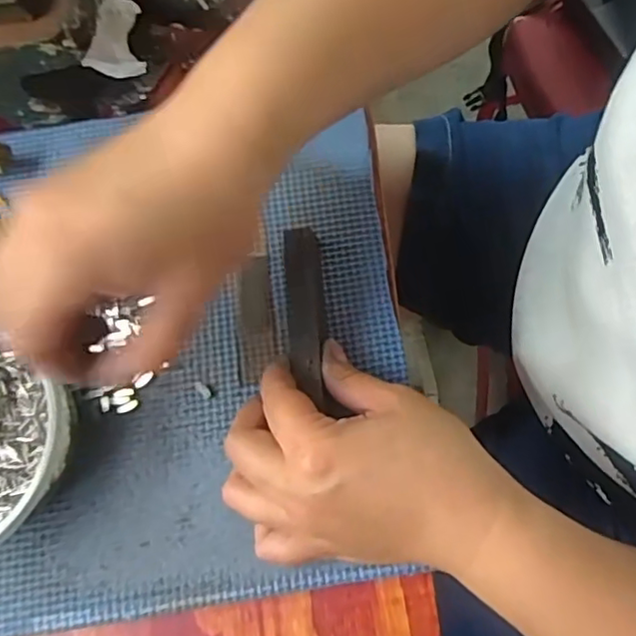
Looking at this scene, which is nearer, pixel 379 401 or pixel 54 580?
pixel 379 401

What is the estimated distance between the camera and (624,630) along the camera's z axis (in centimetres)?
22.2

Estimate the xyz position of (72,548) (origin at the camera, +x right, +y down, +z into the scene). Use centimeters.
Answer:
(-11.4, 11.3, 32.6)

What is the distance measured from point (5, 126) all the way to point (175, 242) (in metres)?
0.23

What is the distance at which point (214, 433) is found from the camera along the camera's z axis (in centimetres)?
32.4

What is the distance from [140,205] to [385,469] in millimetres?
134

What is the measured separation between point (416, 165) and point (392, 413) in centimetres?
26.9

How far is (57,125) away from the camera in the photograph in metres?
0.40

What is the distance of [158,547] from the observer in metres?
0.32

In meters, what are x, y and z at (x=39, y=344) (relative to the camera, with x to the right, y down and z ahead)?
(-0.095, 0.010, 0.243)

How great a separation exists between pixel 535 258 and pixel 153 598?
11.96 inches

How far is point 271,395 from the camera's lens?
0.28 meters

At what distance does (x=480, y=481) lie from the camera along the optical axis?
24.1 centimetres

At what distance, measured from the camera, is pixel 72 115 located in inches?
15.43

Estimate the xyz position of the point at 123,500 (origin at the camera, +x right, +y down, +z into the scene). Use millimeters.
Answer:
(-91, 91, 327)

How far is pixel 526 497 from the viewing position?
246 mm

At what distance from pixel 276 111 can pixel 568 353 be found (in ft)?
0.69

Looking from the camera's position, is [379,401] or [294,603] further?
[294,603]

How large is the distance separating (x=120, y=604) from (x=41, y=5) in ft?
0.96

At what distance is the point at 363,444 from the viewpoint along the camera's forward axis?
9.66 inches
